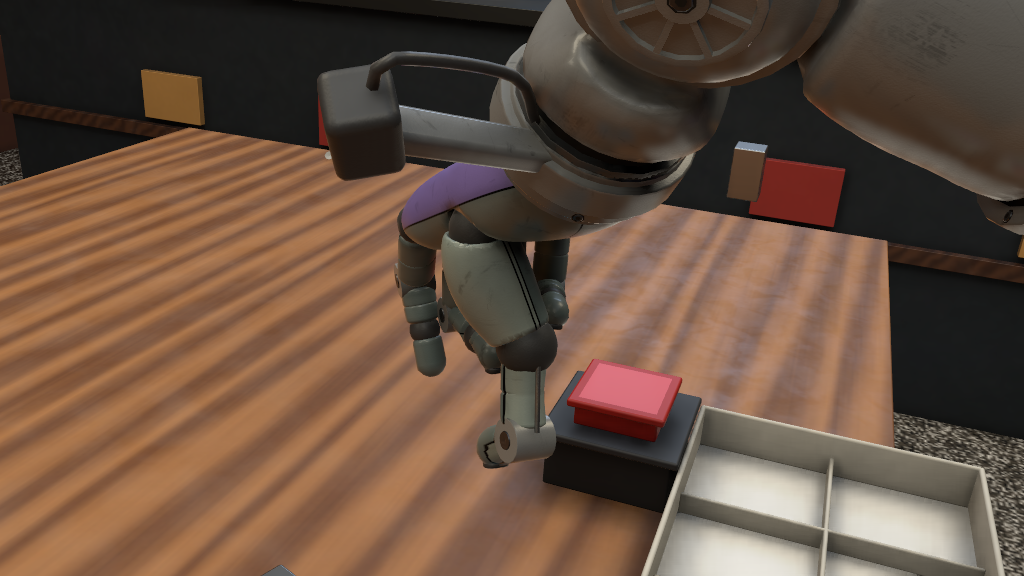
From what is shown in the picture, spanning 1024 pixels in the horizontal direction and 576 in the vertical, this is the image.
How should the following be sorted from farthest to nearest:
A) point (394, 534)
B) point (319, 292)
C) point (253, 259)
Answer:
point (253, 259) > point (319, 292) > point (394, 534)

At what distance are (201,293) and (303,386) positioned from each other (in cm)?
22.5

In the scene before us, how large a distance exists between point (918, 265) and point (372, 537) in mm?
1887

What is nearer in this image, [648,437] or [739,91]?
[648,437]

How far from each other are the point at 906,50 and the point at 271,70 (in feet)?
8.46

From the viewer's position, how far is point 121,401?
737 millimetres

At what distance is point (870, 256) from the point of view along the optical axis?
3.771ft

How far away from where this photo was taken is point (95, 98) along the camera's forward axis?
285.0 centimetres

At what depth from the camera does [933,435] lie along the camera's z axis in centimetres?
223.4

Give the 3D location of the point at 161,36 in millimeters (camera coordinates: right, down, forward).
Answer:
(-1021, -733, 2685)

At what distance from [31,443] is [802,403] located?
0.62 meters

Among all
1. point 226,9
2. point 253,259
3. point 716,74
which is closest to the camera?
point 716,74

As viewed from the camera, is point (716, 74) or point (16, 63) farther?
point (16, 63)

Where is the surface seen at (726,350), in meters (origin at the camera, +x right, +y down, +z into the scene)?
(0.206, 0.060, 0.884)

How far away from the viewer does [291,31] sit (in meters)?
2.53

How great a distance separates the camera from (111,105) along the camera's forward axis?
283.9 cm

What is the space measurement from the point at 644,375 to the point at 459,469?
15.4cm

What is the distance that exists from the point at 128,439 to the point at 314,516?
174 mm

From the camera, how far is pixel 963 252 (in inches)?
83.98

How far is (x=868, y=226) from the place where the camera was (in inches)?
86.06

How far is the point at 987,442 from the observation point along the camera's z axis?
221.9cm

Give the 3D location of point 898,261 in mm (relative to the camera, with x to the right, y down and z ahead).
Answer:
(911, -62, 2171)

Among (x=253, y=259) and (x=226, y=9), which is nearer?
(x=253, y=259)
